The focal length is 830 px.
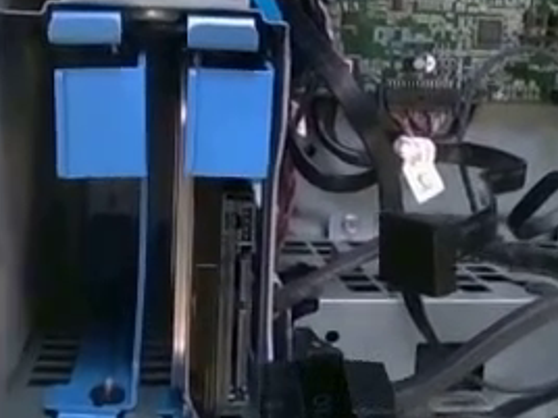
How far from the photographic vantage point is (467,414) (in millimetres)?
269

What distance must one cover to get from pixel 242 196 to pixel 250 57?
35mm

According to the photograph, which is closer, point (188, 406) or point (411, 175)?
point (188, 406)

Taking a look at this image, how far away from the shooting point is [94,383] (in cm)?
23.6

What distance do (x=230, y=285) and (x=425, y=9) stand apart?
176 millimetres

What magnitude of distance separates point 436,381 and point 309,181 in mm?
99

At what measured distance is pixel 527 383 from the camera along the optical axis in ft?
0.917

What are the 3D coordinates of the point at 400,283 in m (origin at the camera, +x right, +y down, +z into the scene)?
(0.023, 0.014, 0.158)

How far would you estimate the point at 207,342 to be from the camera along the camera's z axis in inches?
8.35

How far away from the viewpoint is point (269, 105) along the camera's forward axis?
0.198 meters

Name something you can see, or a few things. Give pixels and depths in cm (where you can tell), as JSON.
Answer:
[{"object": "black wire plug", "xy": [327, 385]}, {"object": "disk", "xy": [219, 256], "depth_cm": 20.8}]

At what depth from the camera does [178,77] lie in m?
0.207

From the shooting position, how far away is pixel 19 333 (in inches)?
9.62

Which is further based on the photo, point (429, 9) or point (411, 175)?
point (429, 9)

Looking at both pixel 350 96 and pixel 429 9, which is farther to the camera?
pixel 429 9

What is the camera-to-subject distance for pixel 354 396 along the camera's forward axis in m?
0.145

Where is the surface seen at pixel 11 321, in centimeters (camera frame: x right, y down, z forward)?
(-7.6, 3.2, 23.3)

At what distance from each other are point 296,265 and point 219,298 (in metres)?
0.096
